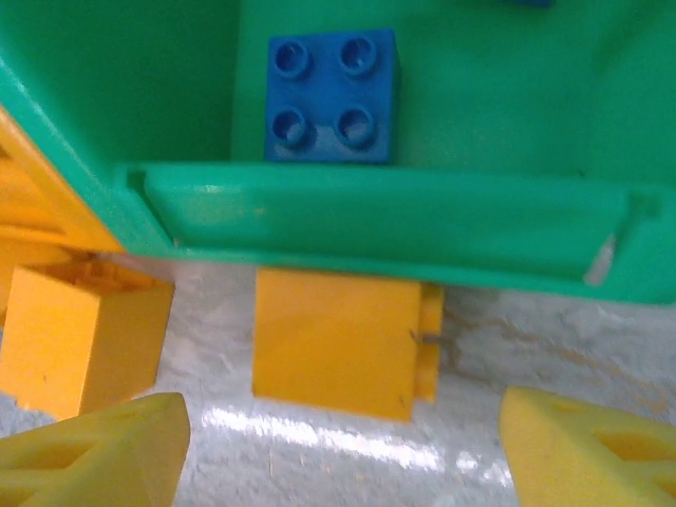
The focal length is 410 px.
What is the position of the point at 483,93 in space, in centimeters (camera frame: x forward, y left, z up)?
(10.9, -3.8, 4.3)

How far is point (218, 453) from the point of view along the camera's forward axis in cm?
13.8

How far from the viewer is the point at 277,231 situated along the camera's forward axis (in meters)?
0.09

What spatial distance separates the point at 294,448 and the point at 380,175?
0.10 metres

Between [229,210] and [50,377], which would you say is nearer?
[229,210]

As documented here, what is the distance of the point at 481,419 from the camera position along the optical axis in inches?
4.55

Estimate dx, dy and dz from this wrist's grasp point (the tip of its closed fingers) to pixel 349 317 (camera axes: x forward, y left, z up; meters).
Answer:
(-0.001, -0.001, 0.021)

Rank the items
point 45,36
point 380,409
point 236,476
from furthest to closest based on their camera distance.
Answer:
point 236,476 → point 380,409 → point 45,36

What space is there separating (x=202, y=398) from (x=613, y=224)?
0.13m

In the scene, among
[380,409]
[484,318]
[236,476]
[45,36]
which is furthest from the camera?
[236,476]

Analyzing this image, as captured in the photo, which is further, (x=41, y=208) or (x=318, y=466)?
(x=318, y=466)

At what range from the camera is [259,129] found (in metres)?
0.12

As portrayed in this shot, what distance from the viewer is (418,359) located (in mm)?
92

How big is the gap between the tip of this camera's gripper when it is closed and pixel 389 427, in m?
0.04

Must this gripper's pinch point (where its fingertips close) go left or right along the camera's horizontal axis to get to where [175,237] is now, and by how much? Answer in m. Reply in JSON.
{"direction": "left", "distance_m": 0.038}

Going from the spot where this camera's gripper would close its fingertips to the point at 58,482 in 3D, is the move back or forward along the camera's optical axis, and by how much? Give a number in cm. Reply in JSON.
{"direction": "back", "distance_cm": 3.6}

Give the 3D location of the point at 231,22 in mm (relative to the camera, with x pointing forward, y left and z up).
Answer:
(121, 32, 68)

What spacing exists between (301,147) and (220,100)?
36mm

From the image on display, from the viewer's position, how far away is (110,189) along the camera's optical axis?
0.274 ft

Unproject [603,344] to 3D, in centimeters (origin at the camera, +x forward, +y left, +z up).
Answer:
(10.7, -6.9, -2.4)

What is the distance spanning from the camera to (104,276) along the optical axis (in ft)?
0.44

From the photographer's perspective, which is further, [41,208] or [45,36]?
[41,208]

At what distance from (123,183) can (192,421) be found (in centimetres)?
9.2

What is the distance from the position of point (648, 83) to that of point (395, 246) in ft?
0.18

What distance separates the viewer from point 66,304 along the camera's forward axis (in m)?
0.11

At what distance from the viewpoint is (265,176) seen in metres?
0.08
